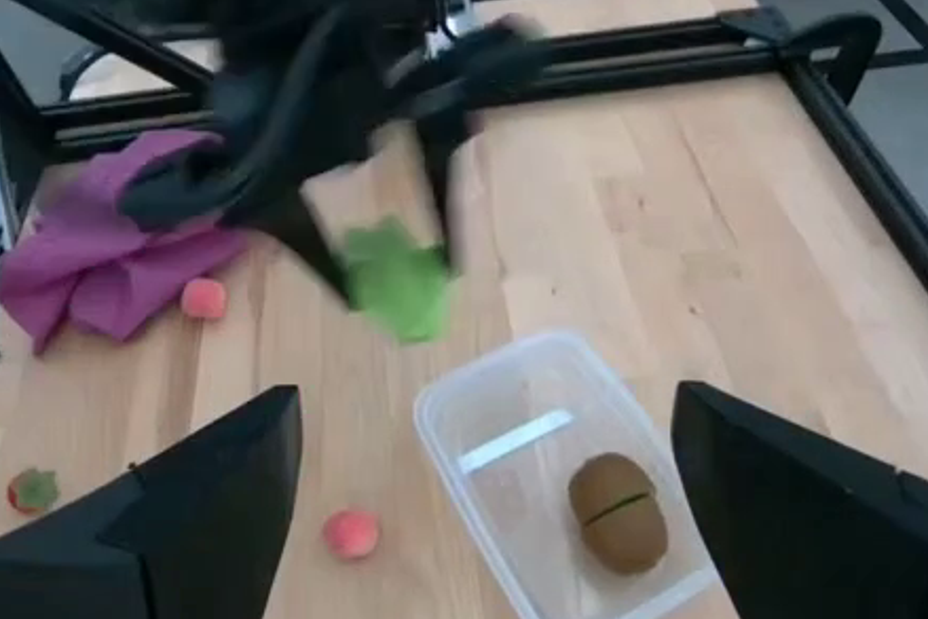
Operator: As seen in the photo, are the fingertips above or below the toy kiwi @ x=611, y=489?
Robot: Above.
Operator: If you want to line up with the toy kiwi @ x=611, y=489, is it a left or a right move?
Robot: Right.
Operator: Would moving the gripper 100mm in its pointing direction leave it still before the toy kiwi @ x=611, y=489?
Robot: Yep.
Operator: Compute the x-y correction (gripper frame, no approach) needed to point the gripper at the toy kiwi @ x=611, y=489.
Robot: Right by 96mm, down by 178mm.
